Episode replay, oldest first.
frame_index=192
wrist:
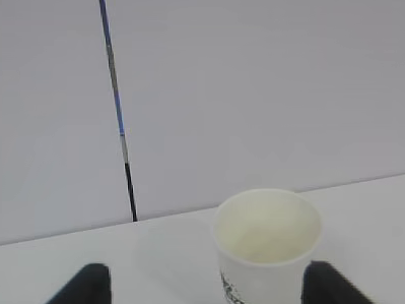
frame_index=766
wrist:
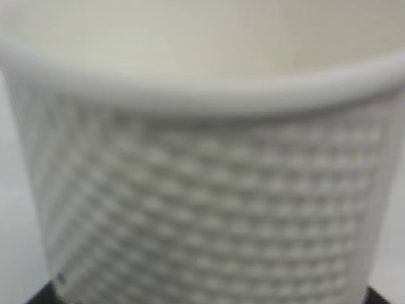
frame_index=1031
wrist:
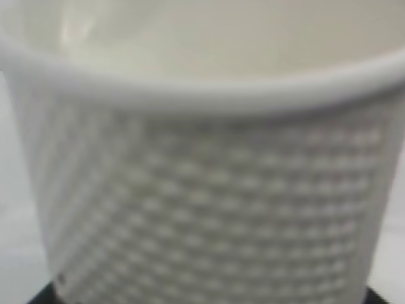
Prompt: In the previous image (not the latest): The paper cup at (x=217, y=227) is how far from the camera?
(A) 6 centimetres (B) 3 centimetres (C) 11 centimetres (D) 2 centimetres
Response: A

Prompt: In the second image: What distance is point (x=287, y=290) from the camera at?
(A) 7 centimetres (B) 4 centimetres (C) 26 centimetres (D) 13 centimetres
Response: A

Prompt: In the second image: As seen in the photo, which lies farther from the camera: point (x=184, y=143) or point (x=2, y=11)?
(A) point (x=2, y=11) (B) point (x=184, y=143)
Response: A

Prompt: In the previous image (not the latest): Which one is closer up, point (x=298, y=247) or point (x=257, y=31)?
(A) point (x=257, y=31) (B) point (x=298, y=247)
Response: B

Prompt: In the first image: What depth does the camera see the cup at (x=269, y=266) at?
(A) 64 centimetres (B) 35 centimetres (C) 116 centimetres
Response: B

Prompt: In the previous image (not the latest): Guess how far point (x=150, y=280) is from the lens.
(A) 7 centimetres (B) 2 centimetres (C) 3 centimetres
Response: A

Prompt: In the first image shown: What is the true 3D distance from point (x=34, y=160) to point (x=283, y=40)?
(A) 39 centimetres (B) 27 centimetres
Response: B

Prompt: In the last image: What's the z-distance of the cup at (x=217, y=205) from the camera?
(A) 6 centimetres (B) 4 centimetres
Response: A

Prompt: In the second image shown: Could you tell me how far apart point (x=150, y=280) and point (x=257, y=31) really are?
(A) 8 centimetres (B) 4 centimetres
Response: A

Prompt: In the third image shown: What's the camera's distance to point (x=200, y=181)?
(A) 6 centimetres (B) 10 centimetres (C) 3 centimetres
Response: A

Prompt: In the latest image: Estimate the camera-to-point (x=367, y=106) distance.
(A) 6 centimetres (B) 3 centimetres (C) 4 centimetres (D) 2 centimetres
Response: A

